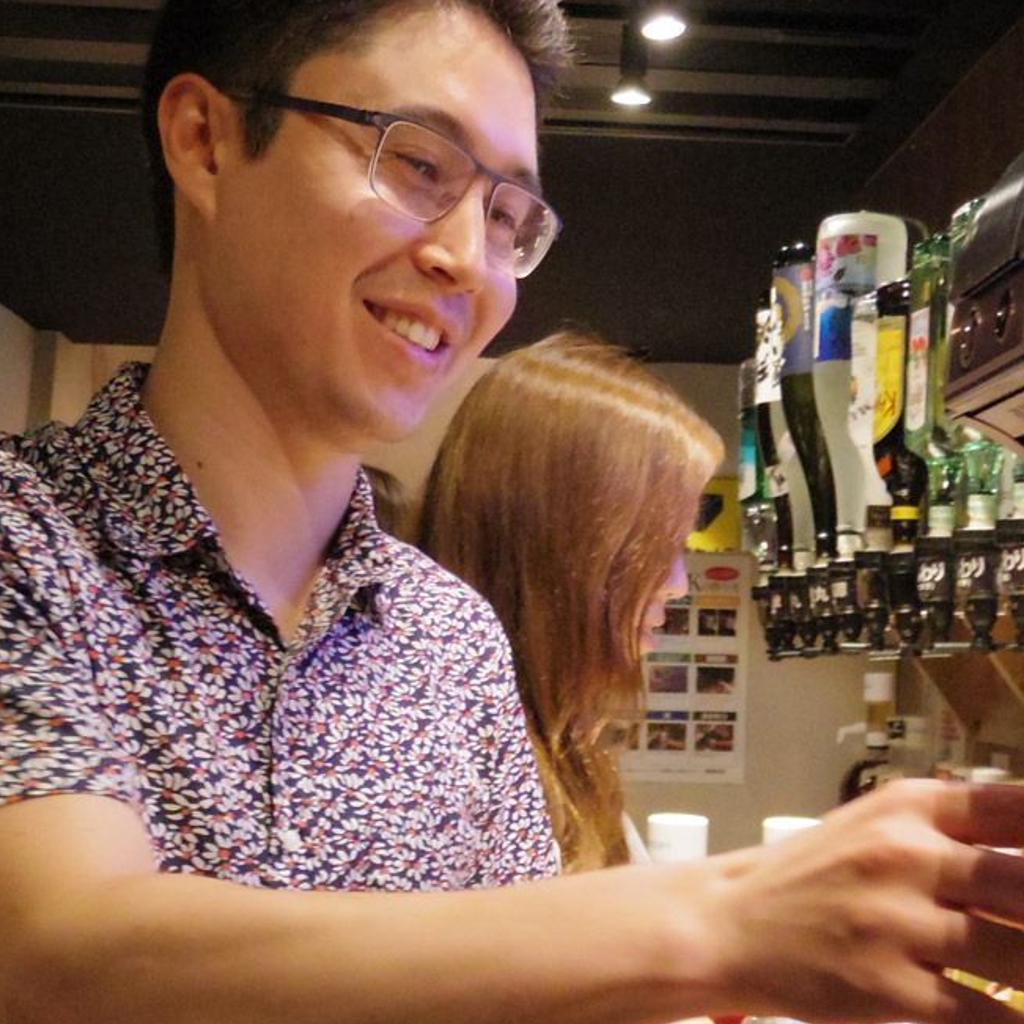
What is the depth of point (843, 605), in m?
2.707
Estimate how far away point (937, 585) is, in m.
2.260
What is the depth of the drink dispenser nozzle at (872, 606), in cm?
246.7
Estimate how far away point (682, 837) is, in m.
3.461
